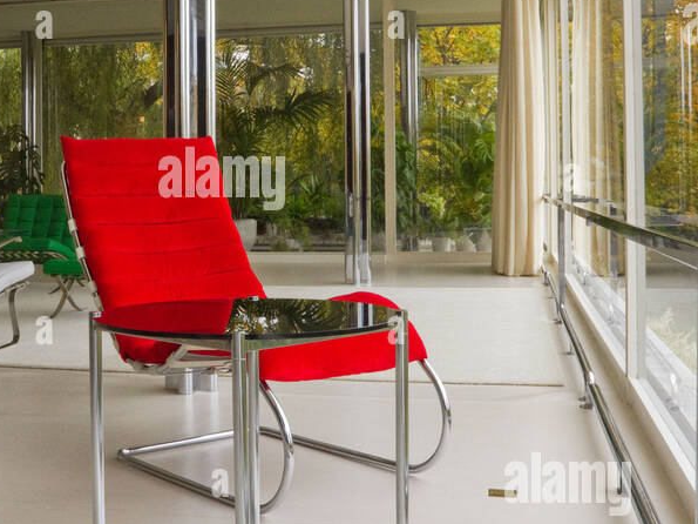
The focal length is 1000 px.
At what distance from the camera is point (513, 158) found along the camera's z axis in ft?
28.8

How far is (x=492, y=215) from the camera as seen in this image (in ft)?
30.9

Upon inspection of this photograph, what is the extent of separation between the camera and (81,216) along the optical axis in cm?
259

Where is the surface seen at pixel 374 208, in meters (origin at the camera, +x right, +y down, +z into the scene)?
(0.25, -0.56, 10.64)

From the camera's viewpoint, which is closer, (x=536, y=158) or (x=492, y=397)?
(x=492, y=397)

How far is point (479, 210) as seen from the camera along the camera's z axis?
10612 mm

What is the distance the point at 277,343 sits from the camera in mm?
1620

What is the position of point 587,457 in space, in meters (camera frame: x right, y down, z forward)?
(0.65, 0.54, 2.92)

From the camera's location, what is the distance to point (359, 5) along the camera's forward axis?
8.01 metres

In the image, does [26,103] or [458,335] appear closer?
[458,335]

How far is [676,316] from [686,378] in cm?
17

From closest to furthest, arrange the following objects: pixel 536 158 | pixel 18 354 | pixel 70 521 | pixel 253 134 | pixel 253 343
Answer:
pixel 253 343
pixel 70 521
pixel 18 354
pixel 536 158
pixel 253 134

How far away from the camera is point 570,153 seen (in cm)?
749

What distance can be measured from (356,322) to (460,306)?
464cm

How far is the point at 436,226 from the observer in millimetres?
10704

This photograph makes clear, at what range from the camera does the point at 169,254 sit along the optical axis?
279 centimetres

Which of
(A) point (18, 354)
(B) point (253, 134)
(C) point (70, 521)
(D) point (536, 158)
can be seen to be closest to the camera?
(C) point (70, 521)

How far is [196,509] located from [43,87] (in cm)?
990

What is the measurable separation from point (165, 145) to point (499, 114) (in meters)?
6.24

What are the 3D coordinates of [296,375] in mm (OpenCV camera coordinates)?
(-126, 264, 2349)

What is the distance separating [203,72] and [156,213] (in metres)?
1.24

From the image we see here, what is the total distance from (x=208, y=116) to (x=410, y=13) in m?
7.31
